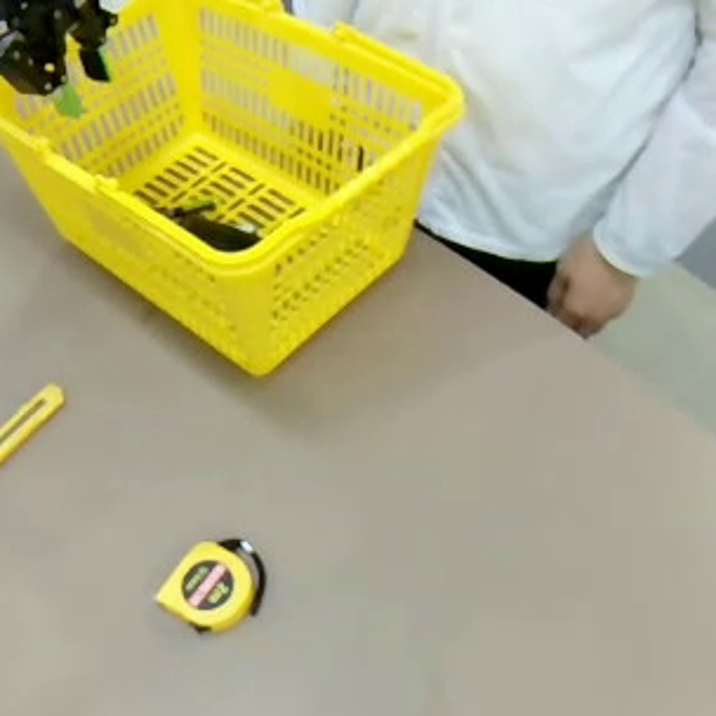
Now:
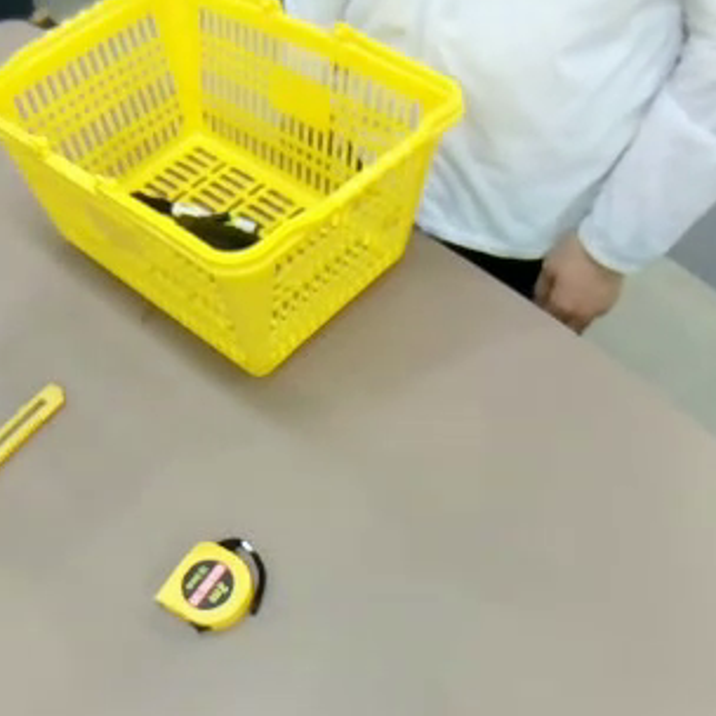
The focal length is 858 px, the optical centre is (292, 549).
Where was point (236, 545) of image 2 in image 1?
[236, 545]
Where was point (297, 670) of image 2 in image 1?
[297, 671]
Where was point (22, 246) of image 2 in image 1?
[22, 246]
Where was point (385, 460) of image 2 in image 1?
[385, 461]
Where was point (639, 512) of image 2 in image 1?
[640, 513]
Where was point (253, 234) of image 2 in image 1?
[253, 234]
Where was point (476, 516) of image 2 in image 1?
[477, 517]
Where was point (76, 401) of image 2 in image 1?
[76, 401]
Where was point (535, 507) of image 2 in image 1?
[536, 508]
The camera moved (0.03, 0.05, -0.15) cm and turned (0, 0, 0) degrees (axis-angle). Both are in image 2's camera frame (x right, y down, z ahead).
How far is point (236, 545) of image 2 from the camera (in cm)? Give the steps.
Match in image 1: (236, 545)
Lens distortion: small
Corrected for the turn = (236, 545) rotated by (0, 0, 0) degrees = (236, 545)
Shift in x = 236 - 236 = 0 px, too small to triangulate
Depth by eye ≈ 63.3 cm
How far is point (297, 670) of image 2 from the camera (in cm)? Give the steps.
Match in image 1: (297, 671)
Lens distortion: small
Corrected for the turn = (297, 671) rotated by (0, 0, 0) degrees = (297, 671)
Shift in y = 671 - 670 = 1 px, too small to triangulate
Depth by eye ≈ 60.6 cm
